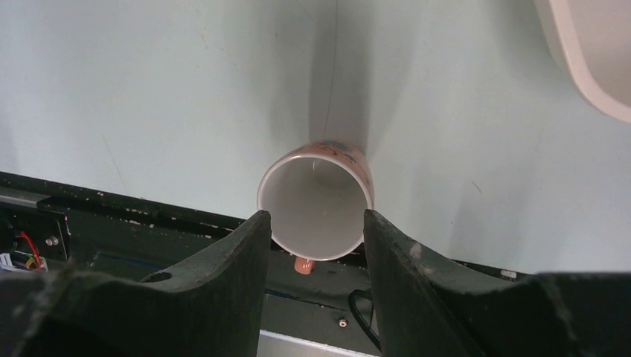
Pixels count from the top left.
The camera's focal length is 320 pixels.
Prompt: Tell me whether the salmon-pink ceramic mug at (320, 186) is closer to the camera than the spot at (427, 87). (Y/N)
Response: N

Prompt: I need to know: is the spot at (120, 207) nearer the camera than the spot at (117, 88) is? (Y/N)
Response: N

Prompt: Is the spot at (29, 165) nearer to the camera than the spot at (209, 300), or the other way round? Reply in plain English.
Response: It's the spot at (209, 300).

Prompt: From where the camera stands, is the spot at (514, 97) or the spot at (179, 189) closer? Reply in plain English.
Response: Looks like the spot at (514, 97).

Prompt: If I drew a straight line from the spot at (29, 165) to the salmon-pink ceramic mug at (320, 186), how long would it be? Answer in metres. Round it. Reply in plain English.
Response: 0.38 metres

Prompt: Work out how far the spot at (120, 207) is from the spot at (514, 97). Answer in metres. Round it. Reply in plain English.
Response: Roughly 0.44 metres in a straight line.

